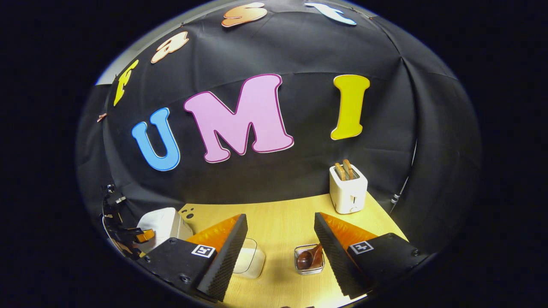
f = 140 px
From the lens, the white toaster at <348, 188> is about 43.0 centimeters away.
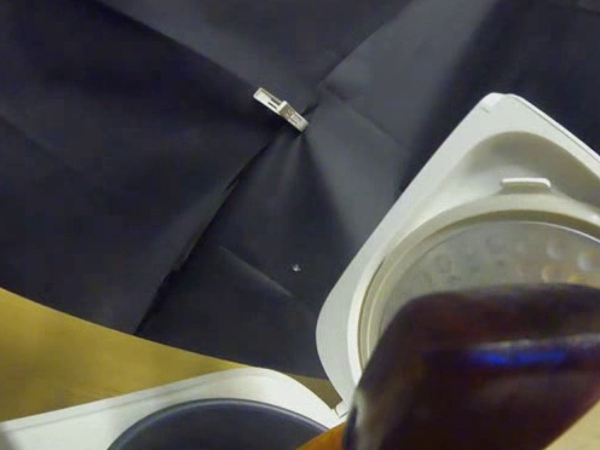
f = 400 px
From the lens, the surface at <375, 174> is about 33.8 centimeters away.
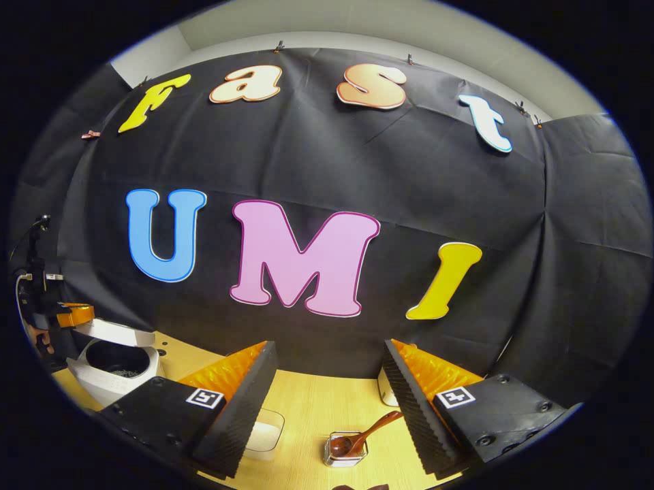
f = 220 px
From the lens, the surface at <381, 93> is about 48.9 centimeters away.
